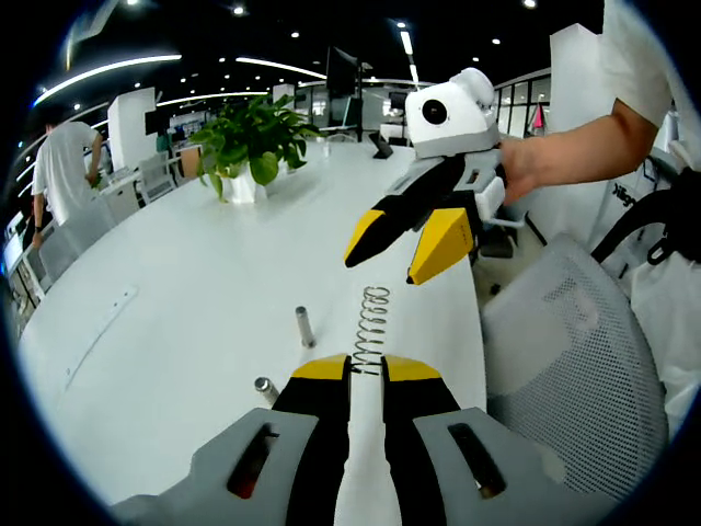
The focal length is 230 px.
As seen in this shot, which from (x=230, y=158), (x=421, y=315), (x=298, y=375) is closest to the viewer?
(x=298, y=375)

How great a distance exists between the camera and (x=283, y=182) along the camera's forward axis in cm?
75.0

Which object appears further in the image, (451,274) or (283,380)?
(451,274)

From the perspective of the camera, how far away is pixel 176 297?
0.946 feet

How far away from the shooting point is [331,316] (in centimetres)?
28.8

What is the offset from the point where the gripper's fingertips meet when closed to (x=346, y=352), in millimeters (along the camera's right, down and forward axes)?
(-18, 49, 128)

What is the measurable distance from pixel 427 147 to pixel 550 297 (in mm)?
208

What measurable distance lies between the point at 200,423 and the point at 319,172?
86.0cm

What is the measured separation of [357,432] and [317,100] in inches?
237.28

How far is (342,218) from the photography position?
1.692 ft

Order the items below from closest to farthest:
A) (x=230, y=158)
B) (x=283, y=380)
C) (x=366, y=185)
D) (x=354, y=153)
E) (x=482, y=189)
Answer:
(x=482, y=189) < (x=283, y=380) < (x=230, y=158) < (x=366, y=185) < (x=354, y=153)

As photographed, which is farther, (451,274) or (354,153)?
(354,153)

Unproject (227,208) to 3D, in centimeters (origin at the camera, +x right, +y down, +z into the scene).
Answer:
(-37.4, -13.3, 56.8)

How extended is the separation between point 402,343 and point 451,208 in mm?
183

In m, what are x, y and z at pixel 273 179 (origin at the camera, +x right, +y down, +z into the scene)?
(-0.219, -0.194, 0.534)

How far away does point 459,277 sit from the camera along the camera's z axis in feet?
1.164

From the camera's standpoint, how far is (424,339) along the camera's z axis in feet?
0.852

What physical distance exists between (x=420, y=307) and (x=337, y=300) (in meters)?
0.112

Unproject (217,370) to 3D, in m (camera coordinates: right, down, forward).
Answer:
(-0.163, 0.132, 0.204)

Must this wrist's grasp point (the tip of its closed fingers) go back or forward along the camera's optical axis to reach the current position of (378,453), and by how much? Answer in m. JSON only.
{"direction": "forward", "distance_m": 0.035}

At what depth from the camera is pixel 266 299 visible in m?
0.305

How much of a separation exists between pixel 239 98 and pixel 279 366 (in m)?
6.804

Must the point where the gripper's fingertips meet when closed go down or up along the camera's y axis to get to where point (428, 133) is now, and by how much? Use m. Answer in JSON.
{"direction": "up", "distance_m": 0.163}

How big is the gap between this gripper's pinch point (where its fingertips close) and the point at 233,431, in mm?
81

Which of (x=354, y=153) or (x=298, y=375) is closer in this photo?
(x=298, y=375)

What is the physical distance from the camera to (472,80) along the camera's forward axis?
0.134 m

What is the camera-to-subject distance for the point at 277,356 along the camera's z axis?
0.762 feet
